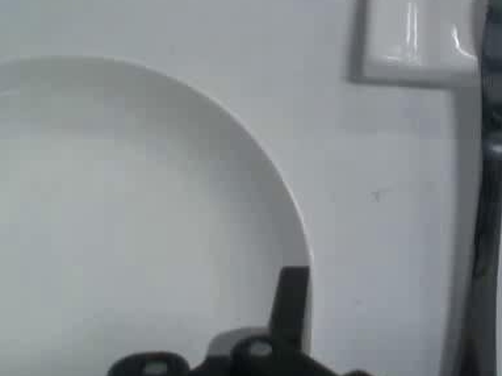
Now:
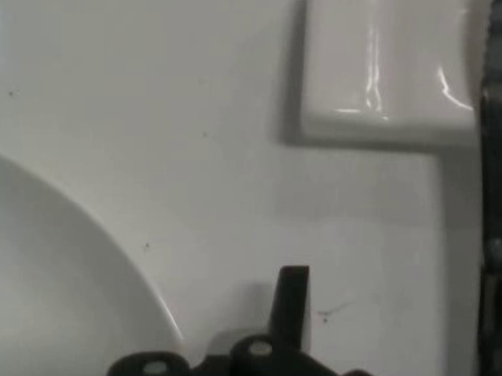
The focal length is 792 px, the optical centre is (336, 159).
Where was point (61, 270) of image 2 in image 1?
[211, 158]
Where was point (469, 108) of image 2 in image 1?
[474, 58]
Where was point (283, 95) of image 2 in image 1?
[349, 50]
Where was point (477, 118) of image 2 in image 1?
[479, 66]
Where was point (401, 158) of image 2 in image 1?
[428, 93]
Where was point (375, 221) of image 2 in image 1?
[410, 134]
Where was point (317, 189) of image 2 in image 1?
[372, 113]
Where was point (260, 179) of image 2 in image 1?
[334, 105]
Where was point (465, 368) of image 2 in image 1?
[468, 230]
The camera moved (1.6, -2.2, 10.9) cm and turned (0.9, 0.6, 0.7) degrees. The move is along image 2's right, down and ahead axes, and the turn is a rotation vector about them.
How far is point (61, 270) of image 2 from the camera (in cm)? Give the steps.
In image 1: (211, 158)
Lens distortion: small
Without the rotation = (211, 158) rotated by (-0.9, -0.6, -0.7) degrees = (203, 172)
Shift in x = 203 - 61 = 142 px
Pixels from centre = 203 - 336 = -133 px
Depth = (focal length * move right - pixels from centre * move ahead) / shift = (792 * 1.6 - (-133) * 10.9) / 142 = (1267.2 - (-1449.7)) / 142 = 2716.9 / 142 = 19.1 cm
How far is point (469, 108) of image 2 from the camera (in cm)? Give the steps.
In image 1: (474, 58)
Lens distortion: small
Without the rotation = (474, 58) rotated by (-0.9, -0.6, -0.7) degrees = (464, 69)
Shift in y = 69 - 108 = -39 px
Pixels from centre = 69 - 159 = -90 px
Depth = (focal length * move down - pixels from centre * move ahead) / shift = (792 * (-2.2) - (-90) * 10.9) / (-39) = (-1742.4 - (-981)) / (-39) = -761.4 / (-39) = 19.5 cm
